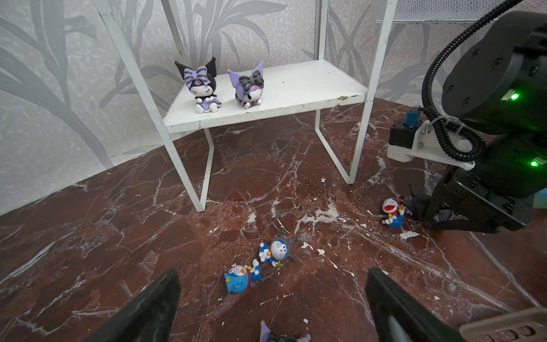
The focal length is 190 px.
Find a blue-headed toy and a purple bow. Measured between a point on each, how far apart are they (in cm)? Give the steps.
Blue-headed toy: pixel (240, 276), depth ~ 23.9 cm
Purple bow: pixel (198, 75), depth ~ 23.4 cm
Difference across the image ~ 23.7 cm
Depth difference = 23.9 - 23.4 = 0.5 cm
Distance = sqrt(difference across the image**2 + depth difference**2) = sqrt(23.7**2 + 0.5**2) = 23.7 cm
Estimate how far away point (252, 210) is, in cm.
34.4
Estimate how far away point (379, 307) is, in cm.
8.3
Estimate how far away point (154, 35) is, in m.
0.47
